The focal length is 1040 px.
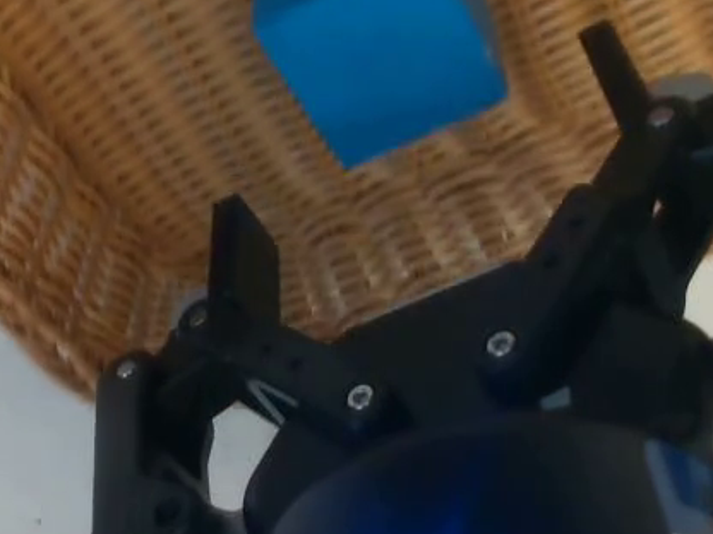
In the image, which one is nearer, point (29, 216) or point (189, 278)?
point (29, 216)

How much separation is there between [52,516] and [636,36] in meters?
0.35

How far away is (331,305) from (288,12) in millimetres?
117

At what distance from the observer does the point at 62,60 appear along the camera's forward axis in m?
0.32

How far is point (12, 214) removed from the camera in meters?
0.32

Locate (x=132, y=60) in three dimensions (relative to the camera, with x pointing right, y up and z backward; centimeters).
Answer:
(-6.9, 6.4, -31.9)

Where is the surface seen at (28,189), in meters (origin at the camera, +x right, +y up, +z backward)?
(-0.104, 0.025, -0.327)

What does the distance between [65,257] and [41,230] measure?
0.01m

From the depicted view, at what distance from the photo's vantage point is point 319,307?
34.6cm

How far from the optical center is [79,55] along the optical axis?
1.045 ft

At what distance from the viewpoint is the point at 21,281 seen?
1.055ft

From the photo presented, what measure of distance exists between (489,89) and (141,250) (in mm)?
152

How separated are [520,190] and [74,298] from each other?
0.15 meters

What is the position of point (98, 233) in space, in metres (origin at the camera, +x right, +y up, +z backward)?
(-0.088, 0.011, -0.352)

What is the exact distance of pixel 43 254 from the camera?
330 mm

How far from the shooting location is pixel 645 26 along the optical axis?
1.049ft

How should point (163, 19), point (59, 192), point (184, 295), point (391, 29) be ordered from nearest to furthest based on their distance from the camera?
1. point (391, 29)
2. point (163, 19)
3. point (59, 192)
4. point (184, 295)

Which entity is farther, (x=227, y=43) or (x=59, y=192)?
(x=59, y=192)

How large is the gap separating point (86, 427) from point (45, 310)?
5.78 inches

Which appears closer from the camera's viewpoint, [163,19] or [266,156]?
[163,19]

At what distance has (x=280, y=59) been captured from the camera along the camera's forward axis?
0.26 metres

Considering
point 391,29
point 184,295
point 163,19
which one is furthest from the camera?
point 184,295

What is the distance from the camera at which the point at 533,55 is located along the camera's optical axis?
1.064 ft
